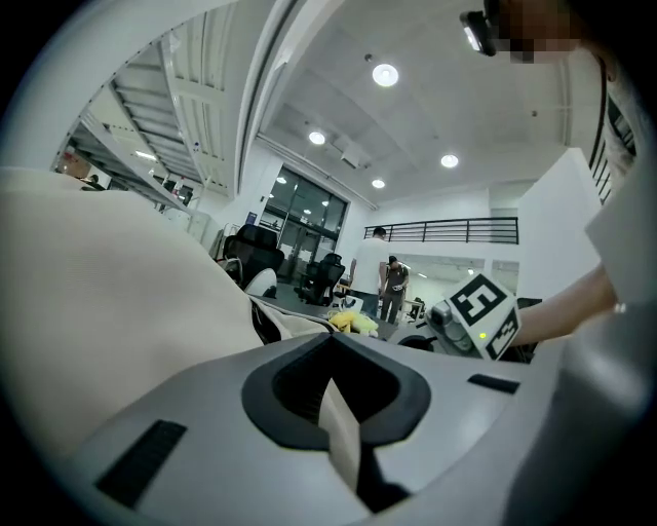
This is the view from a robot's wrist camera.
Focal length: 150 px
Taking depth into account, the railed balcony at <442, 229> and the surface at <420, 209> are 4.4 feet apart.
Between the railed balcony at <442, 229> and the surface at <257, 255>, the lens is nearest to the surface at <257, 255>.
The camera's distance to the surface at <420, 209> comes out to 17.4 feet.
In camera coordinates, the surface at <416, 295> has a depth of 20.6 feet.
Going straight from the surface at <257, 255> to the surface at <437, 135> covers 18.8 feet.
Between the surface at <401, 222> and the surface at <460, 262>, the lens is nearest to the surface at <460, 262>.
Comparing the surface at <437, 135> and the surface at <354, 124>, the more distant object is the surface at <354, 124>.
